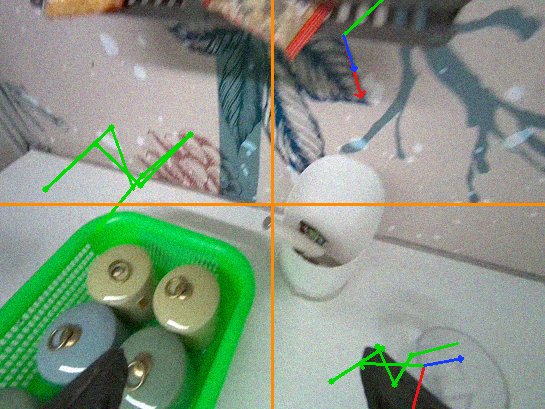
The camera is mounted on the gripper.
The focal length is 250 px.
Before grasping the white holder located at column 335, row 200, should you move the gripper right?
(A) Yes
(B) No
A
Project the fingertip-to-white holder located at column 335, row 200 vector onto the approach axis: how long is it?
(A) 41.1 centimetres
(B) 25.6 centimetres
B
